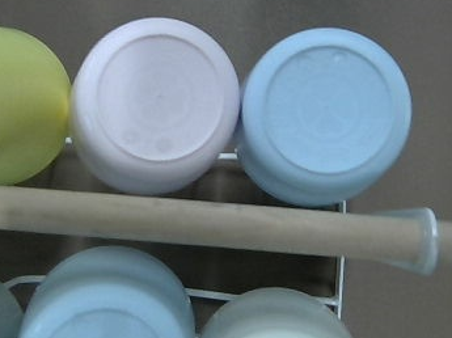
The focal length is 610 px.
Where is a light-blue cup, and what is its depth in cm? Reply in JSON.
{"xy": [324, 126], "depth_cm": 20.7}
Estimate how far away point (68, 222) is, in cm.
18.7
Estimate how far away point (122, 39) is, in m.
0.210
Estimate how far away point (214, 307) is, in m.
0.348
